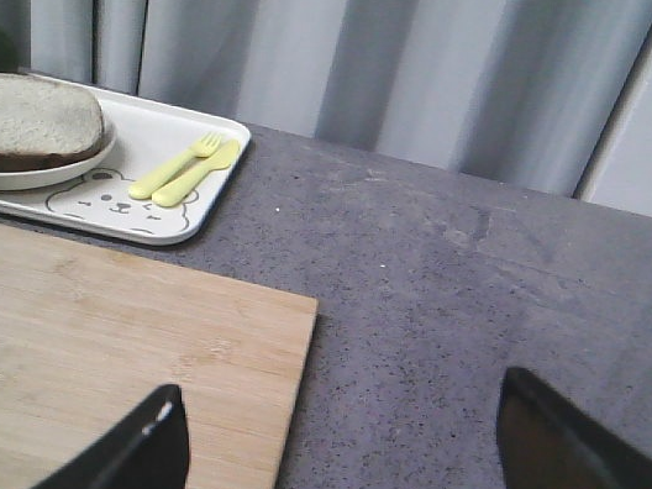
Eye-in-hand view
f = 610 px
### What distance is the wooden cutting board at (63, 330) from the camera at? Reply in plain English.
From the lens, the wooden cutting board at (63, 330) is about 364 mm away.

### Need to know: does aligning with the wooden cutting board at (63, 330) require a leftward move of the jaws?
yep

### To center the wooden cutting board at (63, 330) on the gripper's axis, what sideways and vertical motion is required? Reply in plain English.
The alignment correction needed for the wooden cutting board at (63, 330) in the end effector's frame is 166 mm to the left and 99 mm down.

